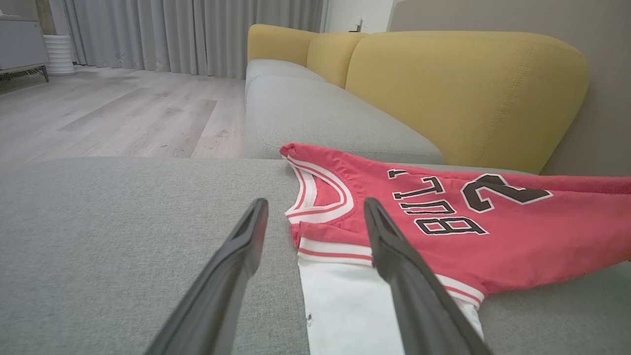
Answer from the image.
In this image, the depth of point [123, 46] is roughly 273.3 cm.
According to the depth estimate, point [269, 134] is 60.9 cm from the camera.
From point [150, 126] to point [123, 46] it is 229.1 cm.
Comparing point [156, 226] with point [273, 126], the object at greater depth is point [273, 126].
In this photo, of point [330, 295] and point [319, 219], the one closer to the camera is point [330, 295].
